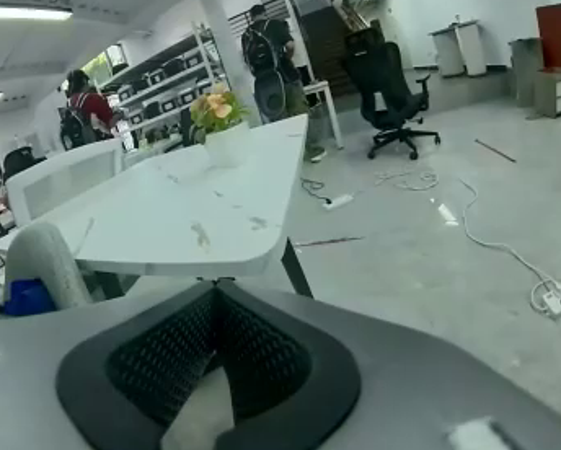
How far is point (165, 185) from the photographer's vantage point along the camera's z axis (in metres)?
0.45

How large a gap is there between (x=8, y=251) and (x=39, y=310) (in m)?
0.13

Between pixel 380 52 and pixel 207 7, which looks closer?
pixel 380 52

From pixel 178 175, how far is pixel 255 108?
122.57 inches

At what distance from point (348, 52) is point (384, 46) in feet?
1.02

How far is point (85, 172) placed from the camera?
0.61 metres

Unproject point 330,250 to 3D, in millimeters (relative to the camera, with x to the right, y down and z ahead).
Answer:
(270, 140, 1404)

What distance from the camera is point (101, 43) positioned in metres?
2.71

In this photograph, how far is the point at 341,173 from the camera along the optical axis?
7.131 feet

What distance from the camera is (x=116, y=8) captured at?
2209 millimetres

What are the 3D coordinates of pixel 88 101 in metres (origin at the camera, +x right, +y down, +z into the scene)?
(-1.611, -0.996, 1.503)

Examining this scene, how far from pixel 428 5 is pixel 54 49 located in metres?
6.97

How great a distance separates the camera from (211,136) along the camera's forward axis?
37.0 centimetres

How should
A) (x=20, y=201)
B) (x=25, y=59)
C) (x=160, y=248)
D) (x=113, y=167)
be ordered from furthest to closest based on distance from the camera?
1. (x=25, y=59)
2. (x=113, y=167)
3. (x=20, y=201)
4. (x=160, y=248)

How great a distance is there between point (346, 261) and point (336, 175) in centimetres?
109.3

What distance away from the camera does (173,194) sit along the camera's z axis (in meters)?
0.37

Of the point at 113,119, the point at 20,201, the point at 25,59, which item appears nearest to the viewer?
the point at 20,201

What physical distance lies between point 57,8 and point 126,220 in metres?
3.08

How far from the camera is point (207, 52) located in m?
2.50

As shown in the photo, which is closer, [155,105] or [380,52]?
[380,52]

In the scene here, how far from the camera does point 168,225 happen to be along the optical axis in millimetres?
265

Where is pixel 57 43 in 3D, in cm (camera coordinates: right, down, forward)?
(-354.9, -283.9, 222.3)

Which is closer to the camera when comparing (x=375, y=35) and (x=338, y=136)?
(x=375, y=35)
